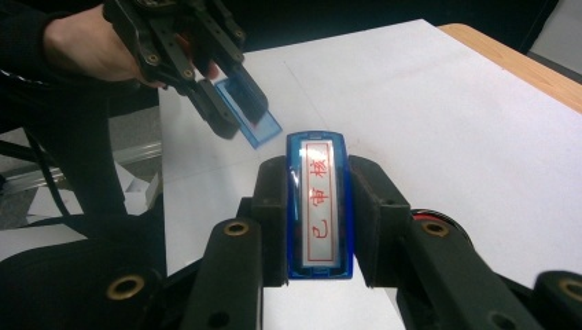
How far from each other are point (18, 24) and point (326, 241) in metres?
0.311

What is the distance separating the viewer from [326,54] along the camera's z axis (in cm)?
49.0

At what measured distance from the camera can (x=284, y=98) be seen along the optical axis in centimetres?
41.4

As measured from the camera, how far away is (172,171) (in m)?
0.331

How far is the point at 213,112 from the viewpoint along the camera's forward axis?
0.194 m

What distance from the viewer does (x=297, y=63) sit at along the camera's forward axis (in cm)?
47.5

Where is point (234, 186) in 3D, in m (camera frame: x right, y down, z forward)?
(-0.059, 0.023, 0.313)

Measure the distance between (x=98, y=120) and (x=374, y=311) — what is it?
388 mm

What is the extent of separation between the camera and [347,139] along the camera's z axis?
1.156ft

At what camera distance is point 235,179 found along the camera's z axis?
0.319m

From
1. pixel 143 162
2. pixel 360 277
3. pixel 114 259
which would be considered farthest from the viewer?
pixel 143 162

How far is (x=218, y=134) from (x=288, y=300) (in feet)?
0.453

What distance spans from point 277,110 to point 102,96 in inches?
8.21

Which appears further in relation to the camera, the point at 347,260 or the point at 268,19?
the point at 268,19

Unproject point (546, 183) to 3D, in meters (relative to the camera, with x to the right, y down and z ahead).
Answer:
(0.257, 0.019, 0.297)

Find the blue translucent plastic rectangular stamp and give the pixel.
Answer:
[319,206]

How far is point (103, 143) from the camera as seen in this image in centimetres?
41.1
